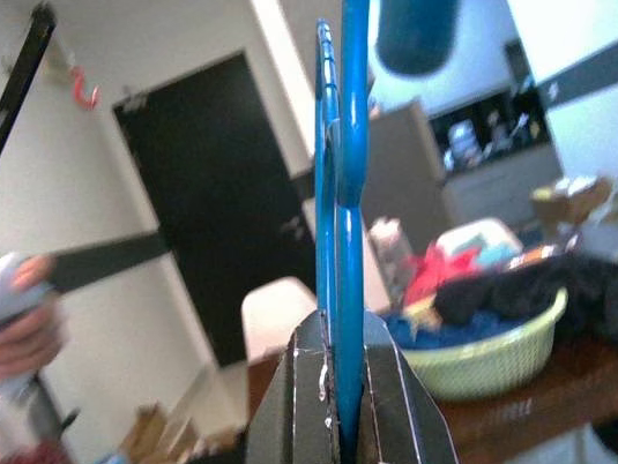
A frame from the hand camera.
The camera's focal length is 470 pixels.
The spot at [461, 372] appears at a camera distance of fifty-four centimetres.
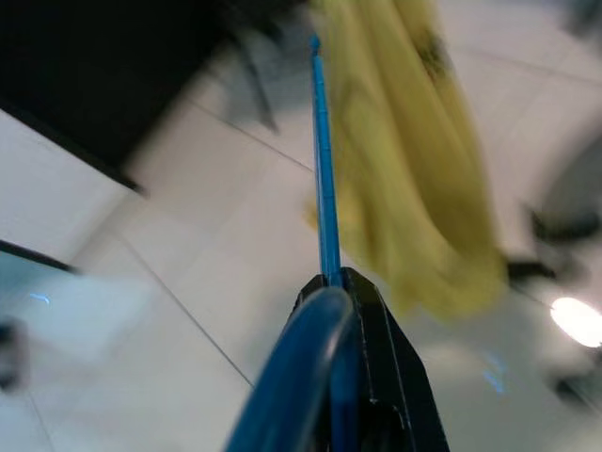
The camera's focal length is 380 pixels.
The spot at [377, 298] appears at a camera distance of nine centimetres.
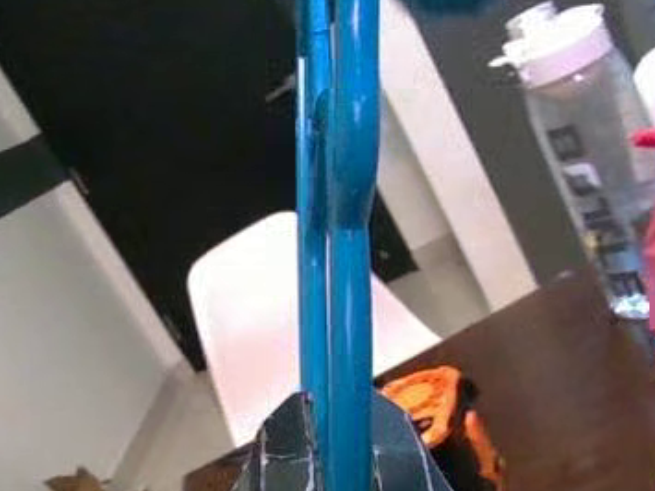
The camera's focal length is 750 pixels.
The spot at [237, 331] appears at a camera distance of one hundred twenty-one centimetres.
